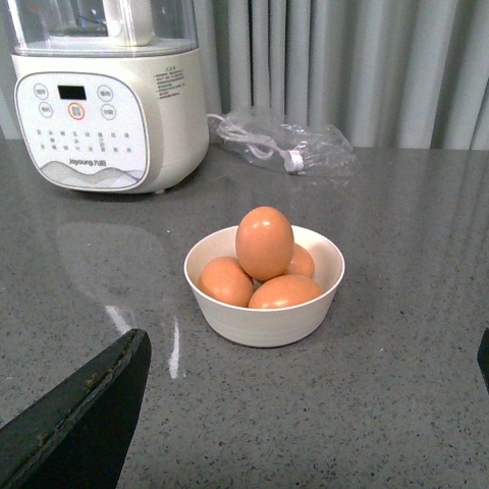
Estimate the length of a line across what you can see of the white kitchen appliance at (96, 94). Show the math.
Physical span ≈ 21.0 cm
Edges: (16, 101), (201, 86)
Apparent span = √((201 − 16)² + (101 − 86)²) = 186 px
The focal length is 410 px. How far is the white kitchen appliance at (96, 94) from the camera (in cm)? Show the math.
Distance = focal length × physical span ÷ apparent span = 410 × 21.0 ÷ 186 = 46.3 cm
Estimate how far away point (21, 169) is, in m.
0.60
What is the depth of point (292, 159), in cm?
58.1
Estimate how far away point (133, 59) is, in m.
0.41
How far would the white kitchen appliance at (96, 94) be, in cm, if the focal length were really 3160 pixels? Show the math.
Distance = focal length × physical span ÷ apparent span = 3160 × 21.0 ÷ 186 = 356.8 cm
